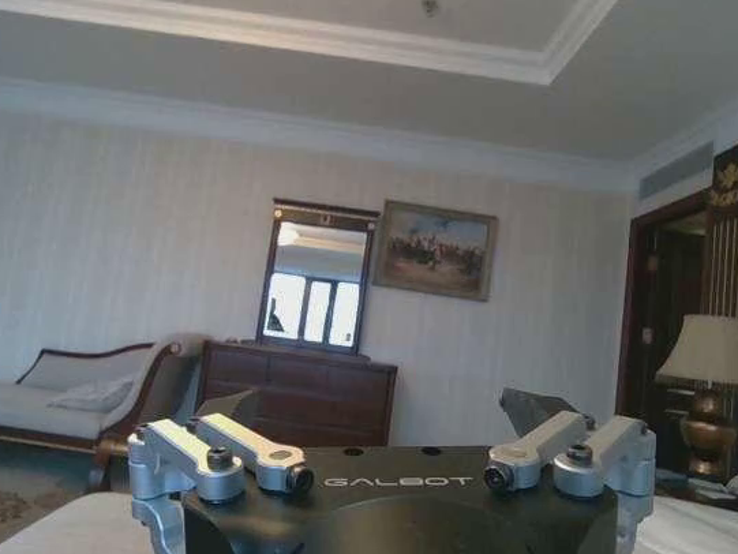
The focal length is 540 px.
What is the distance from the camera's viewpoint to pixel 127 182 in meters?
3.80

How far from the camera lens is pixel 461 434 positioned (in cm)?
371.6

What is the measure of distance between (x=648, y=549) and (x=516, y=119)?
2746 mm

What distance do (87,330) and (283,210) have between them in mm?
1594

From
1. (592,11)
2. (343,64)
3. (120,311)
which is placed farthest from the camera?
(120,311)

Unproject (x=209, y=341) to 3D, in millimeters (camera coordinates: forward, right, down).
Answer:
(3243, -973, 395)

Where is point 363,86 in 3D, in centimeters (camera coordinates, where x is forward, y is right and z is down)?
(327.4, -3.5, -116.1)

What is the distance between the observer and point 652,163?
3713mm

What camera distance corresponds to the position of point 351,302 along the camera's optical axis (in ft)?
12.36

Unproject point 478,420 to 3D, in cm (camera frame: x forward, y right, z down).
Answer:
(374.6, 75.4, 99.9)

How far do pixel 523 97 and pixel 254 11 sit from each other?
1.60 m

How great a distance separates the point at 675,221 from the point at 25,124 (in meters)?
4.56

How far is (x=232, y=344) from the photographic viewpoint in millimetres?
3247

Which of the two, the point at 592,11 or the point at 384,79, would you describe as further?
the point at 384,79

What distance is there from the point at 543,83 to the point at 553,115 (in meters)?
0.42

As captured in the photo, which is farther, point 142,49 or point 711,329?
point 142,49

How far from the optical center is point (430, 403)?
3.75 meters

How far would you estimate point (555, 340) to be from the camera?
3842mm

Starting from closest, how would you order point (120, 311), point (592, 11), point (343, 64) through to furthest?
1. point (592, 11)
2. point (343, 64)
3. point (120, 311)

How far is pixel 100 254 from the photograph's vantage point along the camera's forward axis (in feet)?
12.24

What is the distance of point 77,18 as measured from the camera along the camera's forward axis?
286.8cm

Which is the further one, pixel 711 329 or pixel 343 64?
pixel 343 64

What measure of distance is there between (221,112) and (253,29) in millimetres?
1066
